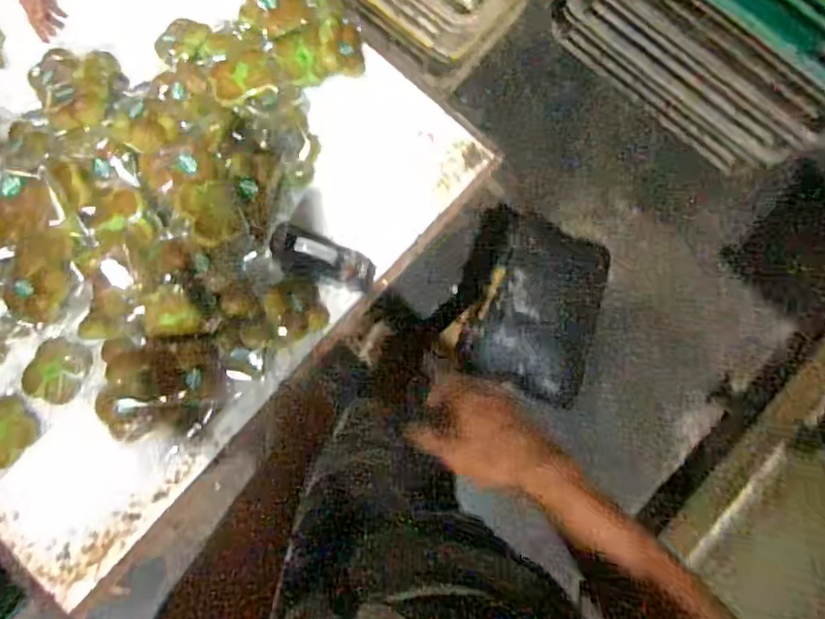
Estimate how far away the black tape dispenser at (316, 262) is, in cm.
119.2
